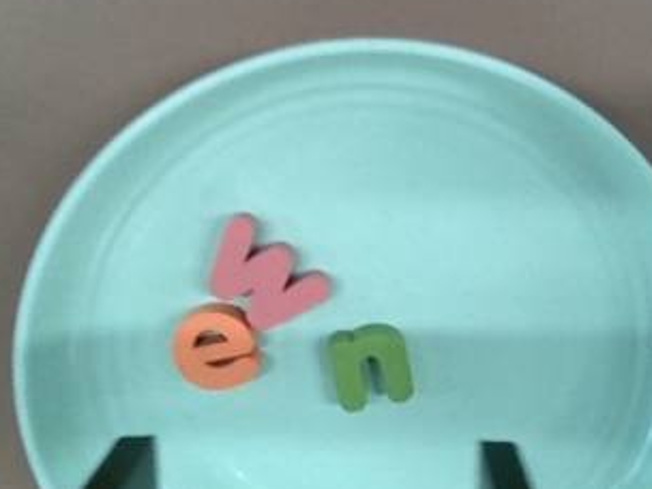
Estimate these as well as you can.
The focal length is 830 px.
Looking at this photo, what's the depth of the spot at x=217, y=46?
roughly 9.3 inches
How far is the spot at x=374, y=316 from where the picture was taken?
roughly 10.0 inches
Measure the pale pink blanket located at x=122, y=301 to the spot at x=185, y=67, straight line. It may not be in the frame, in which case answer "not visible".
not visible
Give me the range from the camera to the green plate located at x=543, y=200. It may not be in the frame, in which case answer "not visible".
roughly 9.4 inches
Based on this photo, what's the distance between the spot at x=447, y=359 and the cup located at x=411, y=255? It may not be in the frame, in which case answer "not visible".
not visible
